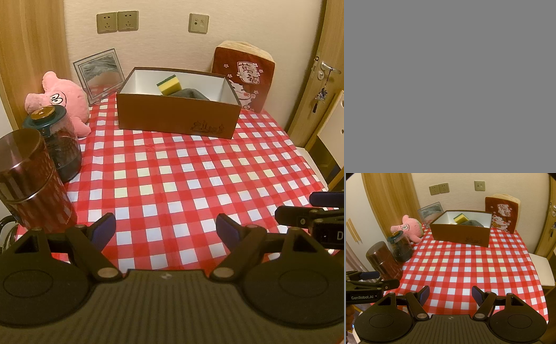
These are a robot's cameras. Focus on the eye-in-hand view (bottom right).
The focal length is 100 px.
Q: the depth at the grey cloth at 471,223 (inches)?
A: 22.0 inches.
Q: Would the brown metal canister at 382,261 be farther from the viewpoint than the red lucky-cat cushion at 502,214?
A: Nope.
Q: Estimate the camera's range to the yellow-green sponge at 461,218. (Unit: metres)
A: 0.567 metres.
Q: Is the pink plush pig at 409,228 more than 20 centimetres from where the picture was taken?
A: Yep.
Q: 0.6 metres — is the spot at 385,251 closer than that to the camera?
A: Yep.
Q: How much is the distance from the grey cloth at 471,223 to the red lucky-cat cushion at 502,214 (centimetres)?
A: 22.1 centimetres.
